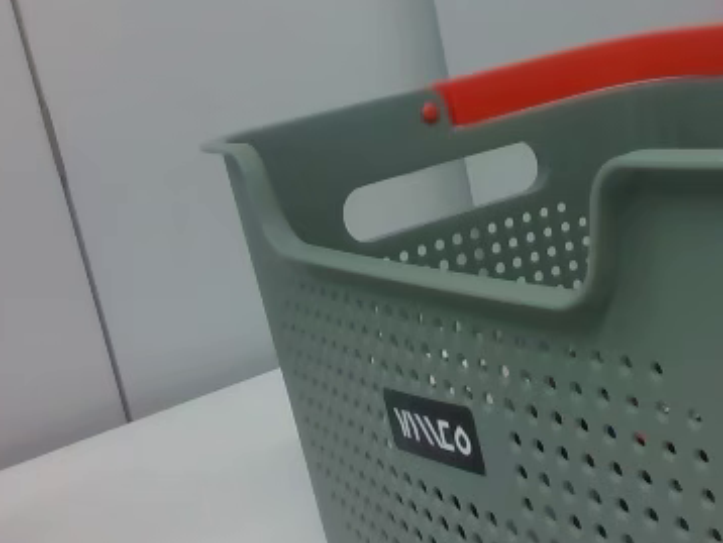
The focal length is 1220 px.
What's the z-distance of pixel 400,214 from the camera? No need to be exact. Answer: 0.92m
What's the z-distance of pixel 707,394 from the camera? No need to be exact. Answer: 0.27m
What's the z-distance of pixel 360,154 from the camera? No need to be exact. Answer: 0.55m
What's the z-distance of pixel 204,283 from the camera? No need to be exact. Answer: 0.87m
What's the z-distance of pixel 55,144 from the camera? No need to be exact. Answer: 0.82m
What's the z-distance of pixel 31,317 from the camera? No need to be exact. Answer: 0.83m
